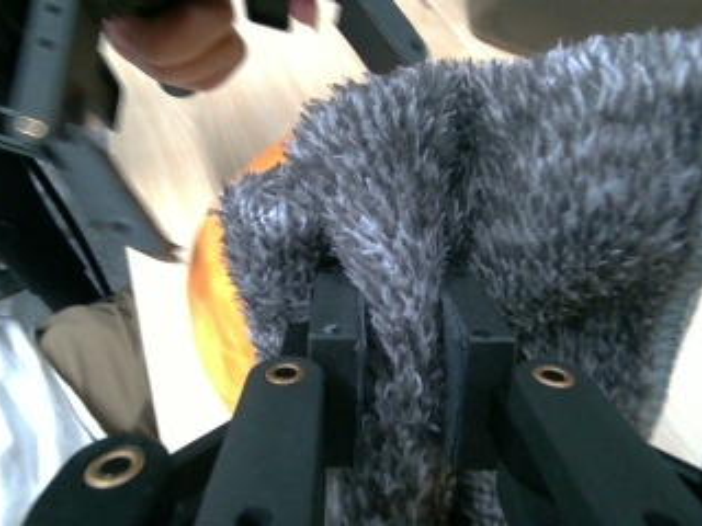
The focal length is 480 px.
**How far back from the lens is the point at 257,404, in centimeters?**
That's 6.0 centimeters.

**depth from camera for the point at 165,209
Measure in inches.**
The depth is 11.6 inches.

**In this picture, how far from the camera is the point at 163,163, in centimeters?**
It's 32.2 centimeters away.

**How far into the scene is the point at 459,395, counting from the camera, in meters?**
0.073 meters or so.

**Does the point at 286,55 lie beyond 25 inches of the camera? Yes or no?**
no

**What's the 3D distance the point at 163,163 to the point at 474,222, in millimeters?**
Looks like 284 millimeters.

